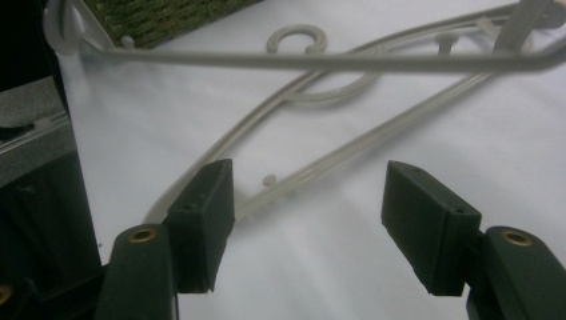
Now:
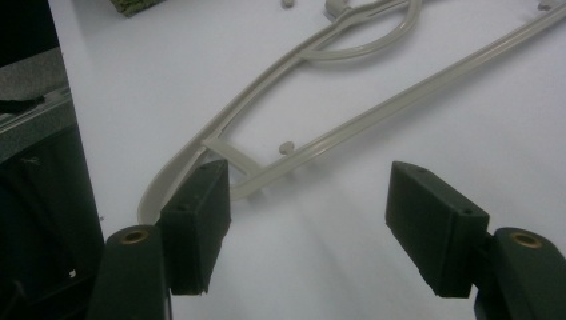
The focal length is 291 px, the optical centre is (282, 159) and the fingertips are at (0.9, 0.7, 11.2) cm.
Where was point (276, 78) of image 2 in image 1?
[263, 115]
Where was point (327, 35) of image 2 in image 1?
[306, 79]
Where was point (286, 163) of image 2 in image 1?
[271, 192]
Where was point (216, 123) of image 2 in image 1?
[211, 154]
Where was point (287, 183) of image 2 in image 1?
[270, 212]
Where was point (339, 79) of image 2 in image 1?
[317, 118]
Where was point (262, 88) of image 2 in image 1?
[249, 126]
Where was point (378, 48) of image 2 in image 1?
[351, 91]
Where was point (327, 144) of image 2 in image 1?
[314, 171]
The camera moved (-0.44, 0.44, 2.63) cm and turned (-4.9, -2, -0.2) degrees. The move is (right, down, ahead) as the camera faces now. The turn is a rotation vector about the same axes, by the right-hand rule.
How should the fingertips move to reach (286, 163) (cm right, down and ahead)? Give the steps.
In image 1: (271, 192)
Lens distortion: small
Without the rotation = (271, 192) rotated by (4.9, 2, 0.2) degrees = (281, 167)
Shift in x = 281 - 286 = -5 px, too small to triangulate
Depth ≈ 17.5 cm
Right of the camera = (x - centre x) × depth / focal length = (286 - 282) × 17.5 / 291 = 0.2 cm
Down from the camera = (y - centre y) × depth / focal length = (163 - 159) × 17.5 / 291 = 0.2 cm
From the fingertips = (right, down, depth) - fingertips = (0.2, 0.2, 17.5) - (0.9, 0.7, 11.2) = (-0.7, -0.5, 6.3) cm
Would the fingertips close on that exact spot? no
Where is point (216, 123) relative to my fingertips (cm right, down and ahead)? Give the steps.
In image 1: (211, 154)
Lens distortion: small
Without the rotation = (211, 154) rotated by (4.9, 2, 0.2) degrees = (221, 129)
Shift in y = 129 - 123 = 6 px, too small to triangulate
Depth ≈ 20.8 cm
Right of the camera = (x - centre x) × depth / focal length = (216 - 282) × 20.8 / 291 = -4.7 cm
Down from the camera = (y - centre y) × depth / focal length = (123 - 159) × 20.8 / 291 = -2.6 cm
From the fingertips = (right, down, depth) - fingertips = (-4.7, -2.6, 20.8) - (0.9, 0.7, 11.2) = (-5.6, -3.3, 9.6) cm
Would the fingertips close on that exact spot? no
